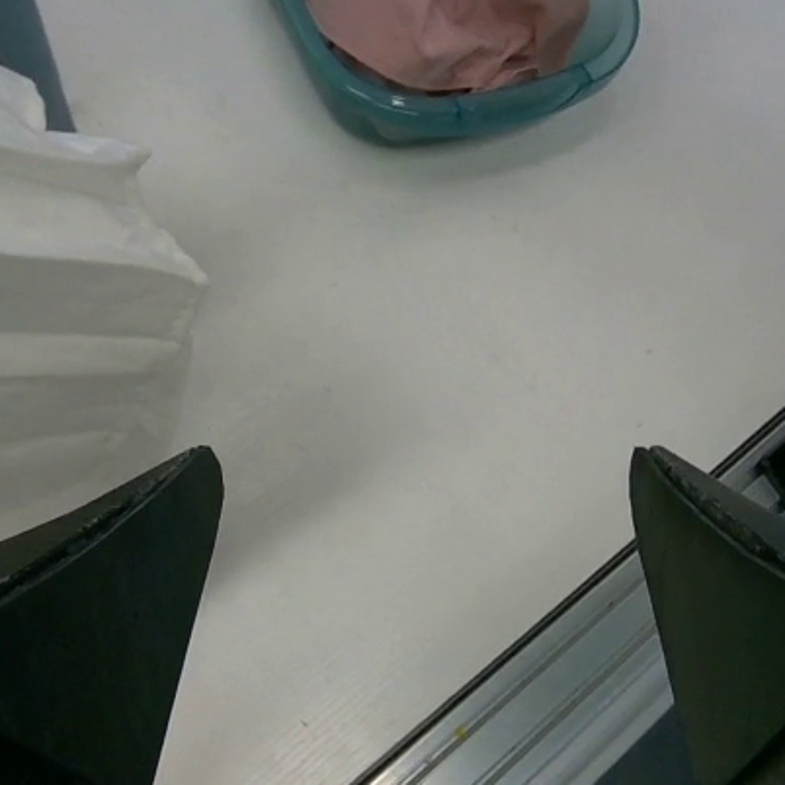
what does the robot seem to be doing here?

it seems to be moving over a white table near a teal container and a white bag-like item, maybe to pick something up or put it away, but the exact task isn't clear.

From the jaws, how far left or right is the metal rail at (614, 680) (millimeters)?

Right by 106 mm.

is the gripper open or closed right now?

open, with nothing between the fingers

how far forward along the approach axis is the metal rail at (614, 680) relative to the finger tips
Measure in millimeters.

About 77 mm.

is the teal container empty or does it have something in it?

it has some crumpled pink material in it.

